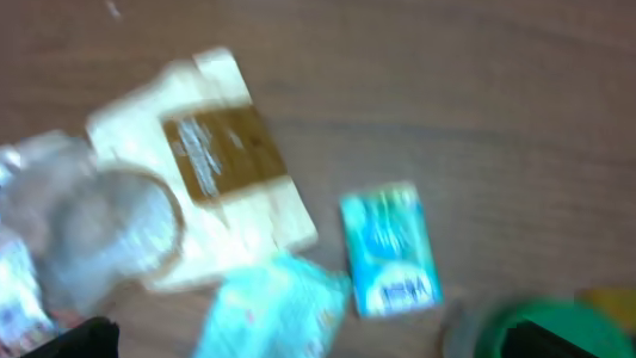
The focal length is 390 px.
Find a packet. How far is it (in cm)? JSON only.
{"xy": [395, 281], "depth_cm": 23.4}
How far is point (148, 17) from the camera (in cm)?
30.9
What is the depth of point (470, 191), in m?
0.27
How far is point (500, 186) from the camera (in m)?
0.27
